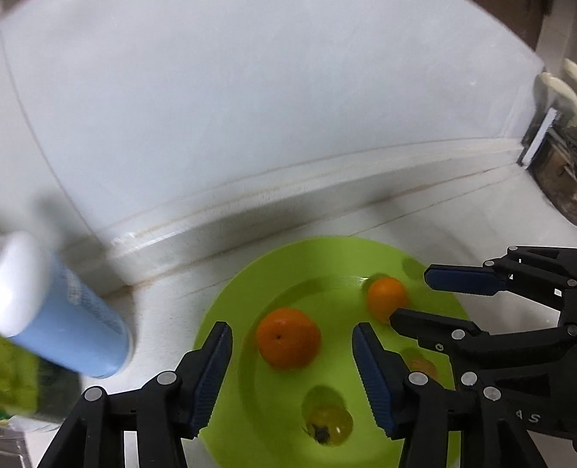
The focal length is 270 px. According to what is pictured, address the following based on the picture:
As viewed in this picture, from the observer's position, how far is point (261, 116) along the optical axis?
17.2cm

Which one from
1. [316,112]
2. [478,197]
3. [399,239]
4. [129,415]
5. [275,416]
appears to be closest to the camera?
[129,415]

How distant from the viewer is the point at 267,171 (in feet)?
0.701

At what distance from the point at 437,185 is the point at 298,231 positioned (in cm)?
21.3

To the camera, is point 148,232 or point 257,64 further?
point 148,232

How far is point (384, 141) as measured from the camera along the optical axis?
24.3 centimetres

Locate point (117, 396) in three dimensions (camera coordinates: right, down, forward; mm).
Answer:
(-59, 53, 64)

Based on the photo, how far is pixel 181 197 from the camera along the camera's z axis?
0.631 feet

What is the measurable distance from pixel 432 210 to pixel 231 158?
23.6cm

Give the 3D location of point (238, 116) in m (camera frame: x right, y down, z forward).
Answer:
(-0.033, -0.080, 0.165)

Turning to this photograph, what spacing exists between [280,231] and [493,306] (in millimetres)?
234

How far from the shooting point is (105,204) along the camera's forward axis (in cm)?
16.0

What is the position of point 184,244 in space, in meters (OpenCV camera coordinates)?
(-0.086, 0.007, 0.208)

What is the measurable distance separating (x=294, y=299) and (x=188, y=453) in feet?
0.477

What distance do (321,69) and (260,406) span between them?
235mm

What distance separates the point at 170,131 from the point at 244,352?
156 mm

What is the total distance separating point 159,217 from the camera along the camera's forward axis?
7.58 inches

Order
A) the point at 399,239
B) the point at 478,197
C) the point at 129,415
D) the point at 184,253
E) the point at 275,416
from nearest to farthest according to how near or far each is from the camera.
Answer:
the point at 129,415
the point at 275,416
the point at 184,253
the point at 399,239
the point at 478,197

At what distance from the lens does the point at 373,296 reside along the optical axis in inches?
7.22

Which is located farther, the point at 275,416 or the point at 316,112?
the point at 316,112

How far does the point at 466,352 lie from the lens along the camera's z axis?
8.8 cm

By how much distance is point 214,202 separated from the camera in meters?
0.208

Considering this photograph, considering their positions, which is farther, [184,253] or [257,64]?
[184,253]
